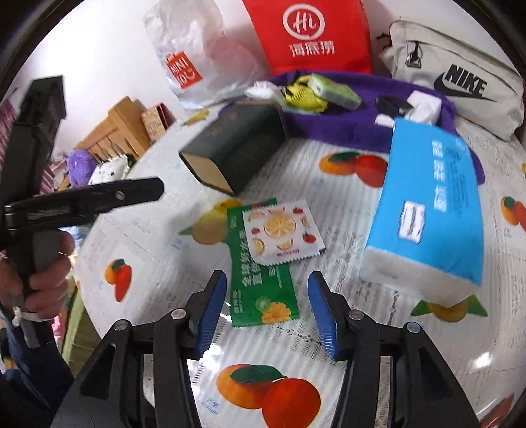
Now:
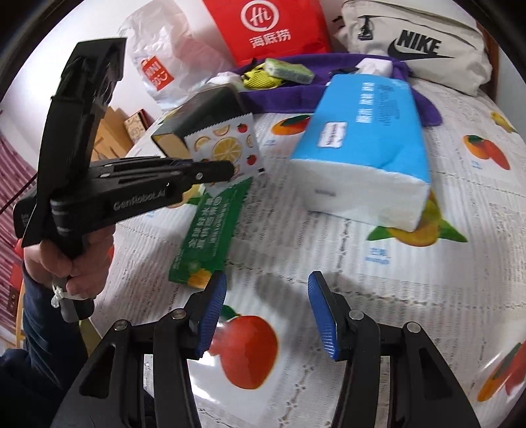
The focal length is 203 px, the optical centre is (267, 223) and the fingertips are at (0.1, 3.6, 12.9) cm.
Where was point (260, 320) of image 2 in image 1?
[306, 382]
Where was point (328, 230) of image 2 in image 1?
[378, 303]
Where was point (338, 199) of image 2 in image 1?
[397, 280]
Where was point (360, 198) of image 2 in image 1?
[418, 283]
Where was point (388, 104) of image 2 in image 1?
[458, 182]
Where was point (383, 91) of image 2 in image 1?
[451, 160]
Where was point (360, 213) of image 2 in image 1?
[411, 291]
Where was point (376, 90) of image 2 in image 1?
[445, 156]
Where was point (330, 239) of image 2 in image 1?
[380, 313]
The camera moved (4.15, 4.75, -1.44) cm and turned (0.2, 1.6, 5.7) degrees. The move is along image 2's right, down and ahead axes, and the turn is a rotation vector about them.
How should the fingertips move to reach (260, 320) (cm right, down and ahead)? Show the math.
In image 1: (306, 382)
Lens distortion: too large to triangulate
Estimated depth ~ 12.7 cm
Right of the camera ~ -0.5 cm
Down from the camera ~ 6.6 cm
Offset = (right, down, depth) - fingertips = (-0.5, 6.6, 12.7) - (0.1, 3.6, 12.9) = (-0.6, 3.0, -0.2) cm
Between the fingers? no
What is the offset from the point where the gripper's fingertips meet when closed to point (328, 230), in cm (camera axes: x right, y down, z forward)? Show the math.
In image 1: (378, 303)
Lens distortion: too large to triangulate
Estimated depth ~ 14.5 cm
Right of the camera = (x - centre x) * depth / focal length = (328 - 267) * 14.5 / 203 = 4.4 cm
Down from the camera = (y - centre y) * depth / focal length = (230 - 223) * 14.5 / 203 = 0.5 cm
Offset = (right, down, depth) - fingertips = (4.4, 0.5, 14.5) - (0.1, 3.6, 12.9) = (4.3, -3.1, 1.6) cm
Between the fingers? no
